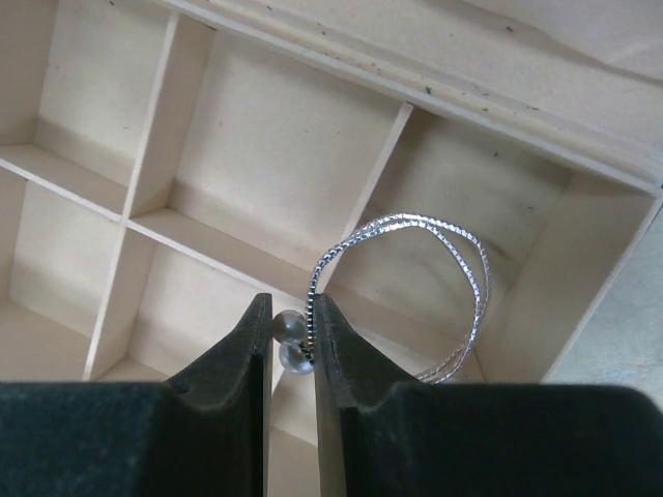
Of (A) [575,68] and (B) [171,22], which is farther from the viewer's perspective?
(B) [171,22]

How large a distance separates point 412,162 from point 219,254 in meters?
0.084

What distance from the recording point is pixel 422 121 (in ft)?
0.570

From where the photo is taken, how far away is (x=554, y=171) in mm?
172

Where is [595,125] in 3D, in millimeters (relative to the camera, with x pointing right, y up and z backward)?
(67, 31, -119)

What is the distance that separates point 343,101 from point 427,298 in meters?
0.087

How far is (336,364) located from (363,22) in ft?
0.291

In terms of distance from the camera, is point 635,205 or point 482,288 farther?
point 482,288

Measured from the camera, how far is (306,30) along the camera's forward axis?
12.2 cm

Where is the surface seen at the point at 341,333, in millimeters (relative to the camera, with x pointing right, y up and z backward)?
(2, -20, -105)

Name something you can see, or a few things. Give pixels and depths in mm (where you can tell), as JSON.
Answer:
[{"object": "thin silvery loop bracelet", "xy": [472, 280]}, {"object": "open green box", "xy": [607, 268], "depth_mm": 125}]

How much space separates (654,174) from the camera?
12.0cm

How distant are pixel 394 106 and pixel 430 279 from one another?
7.0 cm

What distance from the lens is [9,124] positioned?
0.180 meters

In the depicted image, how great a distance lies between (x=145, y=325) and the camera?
0.214m

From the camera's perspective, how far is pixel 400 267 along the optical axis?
189 mm

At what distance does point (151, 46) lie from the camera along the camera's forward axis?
7.09 inches
